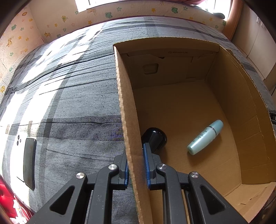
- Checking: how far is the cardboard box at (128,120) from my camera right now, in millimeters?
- 86 millimeters.
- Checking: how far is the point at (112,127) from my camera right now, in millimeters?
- 197 millimeters.
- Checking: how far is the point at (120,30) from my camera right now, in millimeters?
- 419 millimeters.
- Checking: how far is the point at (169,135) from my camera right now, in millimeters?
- 180 millimeters.
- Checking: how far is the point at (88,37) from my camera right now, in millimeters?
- 425 millimeters.
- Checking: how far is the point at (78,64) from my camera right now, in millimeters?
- 316 millimeters.
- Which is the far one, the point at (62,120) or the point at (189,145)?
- The point at (62,120).
